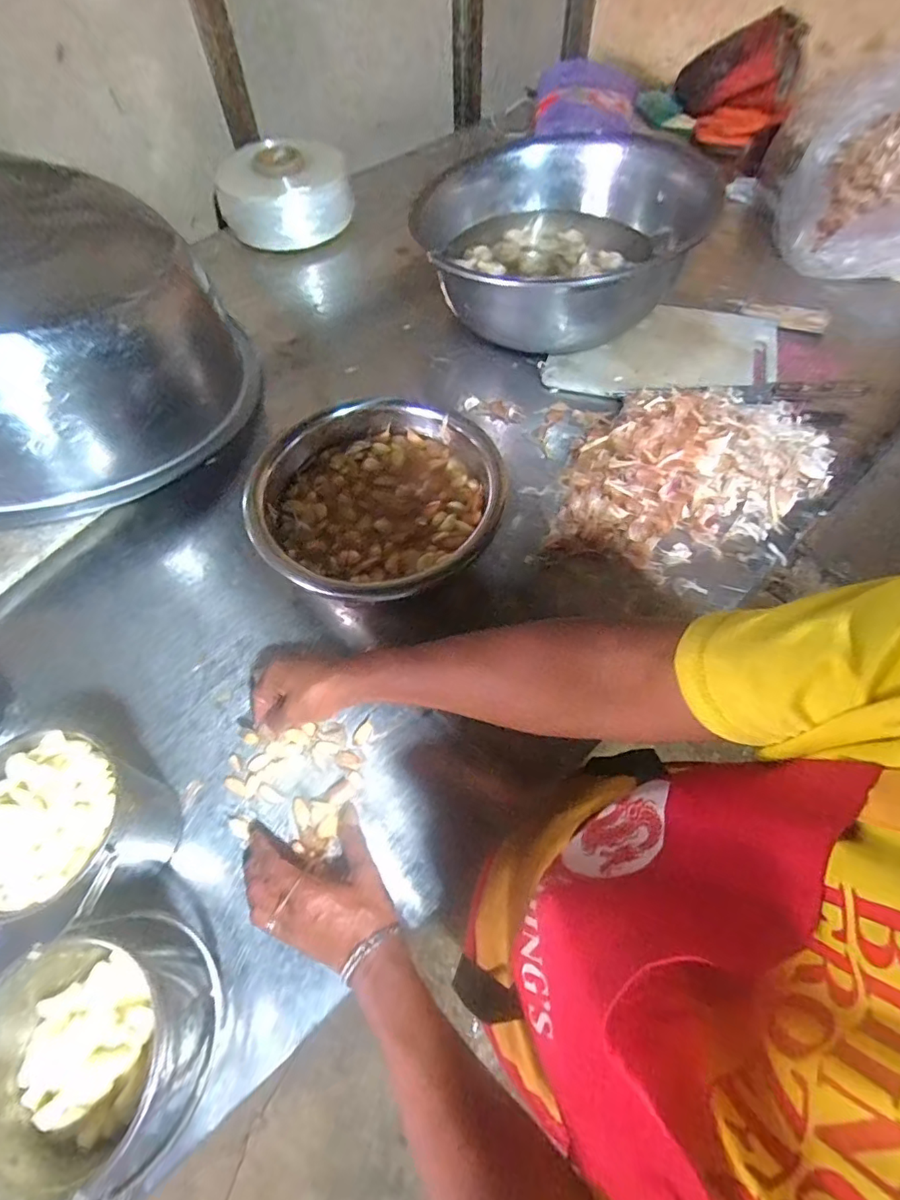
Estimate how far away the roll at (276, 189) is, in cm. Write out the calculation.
Opposite edges: (215, 196), (353, 196)
True size ≈ 26.8 cm
Size in the image = 353 − 215 = 138 px
Focal length ≈ 520 px
Distance = focal length × true size ÷ size in the image = 520 × 26.8 ÷ 138 = 101.0 cm
